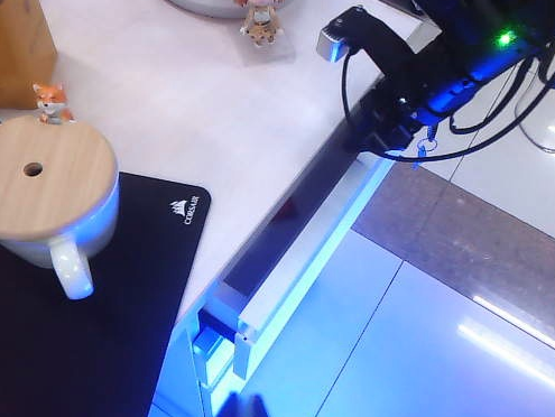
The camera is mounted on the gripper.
Query: Report the depth value at the surface at (x=460, y=380).
Result: About 1120 mm.
Query: What's the range from the camera to the surface at (x=267, y=383)?
Result: About 1086 mm.
Query: Is the surface at (x=158, y=249) in excess of 220 mm from the lens? (yes/no)
Result: Yes.
Query: Would you say the surface at (x=331, y=190) or the surface at (x=459, y=345) is farther from the camera?
Result: The surface at (x=459, y=345).
Query: What depth would a depth sensor at the camera report for the surface at (x=107, y=1)?
Result: About 577 mm.
Query: Need depth of the surface at (x=91, y=166) from the camera.
Result: About 361 mm.
Query: I want to know how far the surface at (x=107, y=1) is from the surface at (x=331, y=190).
Result: About 337 mm.
Query: Please estimate how far the surface at (x=158, y=249) lies from the surface at (x=267, y=383).
Result: About 749 mm.
